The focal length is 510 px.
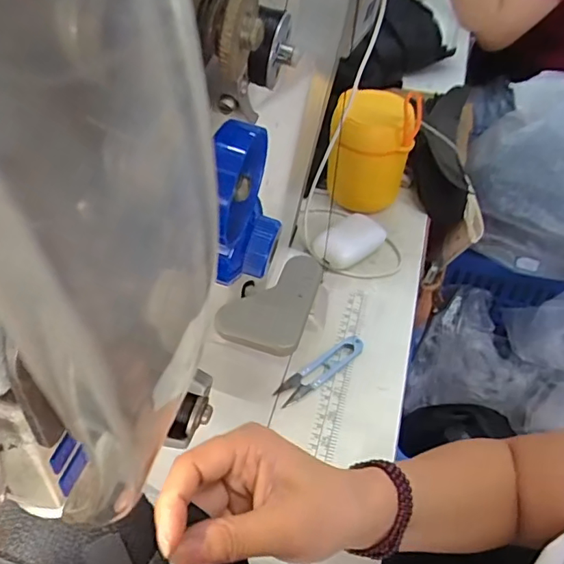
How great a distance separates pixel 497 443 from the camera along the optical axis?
0.396 m

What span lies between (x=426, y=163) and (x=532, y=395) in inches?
15.25

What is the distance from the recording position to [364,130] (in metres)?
0.557

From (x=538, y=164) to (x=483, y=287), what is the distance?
27.0 centimetres

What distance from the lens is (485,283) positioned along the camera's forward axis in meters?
0.887

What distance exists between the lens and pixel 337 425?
1.491 ft

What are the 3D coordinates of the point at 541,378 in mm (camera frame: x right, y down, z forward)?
(395, 146, 781)

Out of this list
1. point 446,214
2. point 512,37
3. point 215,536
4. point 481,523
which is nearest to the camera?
point 215,536

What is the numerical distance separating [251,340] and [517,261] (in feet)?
1.854

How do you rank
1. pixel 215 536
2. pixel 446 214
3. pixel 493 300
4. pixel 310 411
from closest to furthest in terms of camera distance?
pixel 215 536 → pixel 310 411 → pixel 446 214 → pixel 493 300

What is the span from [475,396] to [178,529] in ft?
2.296

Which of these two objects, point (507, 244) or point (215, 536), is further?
point (507, 244)

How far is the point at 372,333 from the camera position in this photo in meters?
0.521

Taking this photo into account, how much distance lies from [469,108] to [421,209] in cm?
20.4

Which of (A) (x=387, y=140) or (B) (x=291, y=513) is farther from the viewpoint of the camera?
(A) (x=387, y=140)

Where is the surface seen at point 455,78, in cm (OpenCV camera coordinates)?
(30.2, -35.4, 89.2)

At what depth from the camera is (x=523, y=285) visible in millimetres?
857

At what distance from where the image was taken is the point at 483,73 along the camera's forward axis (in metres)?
1.056

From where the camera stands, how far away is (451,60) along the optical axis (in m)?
0.865

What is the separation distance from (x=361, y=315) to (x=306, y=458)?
287 mm

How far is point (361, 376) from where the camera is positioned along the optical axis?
488mm

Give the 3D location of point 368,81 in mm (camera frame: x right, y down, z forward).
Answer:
(107, -248, 636)

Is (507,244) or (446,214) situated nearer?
(446,214)
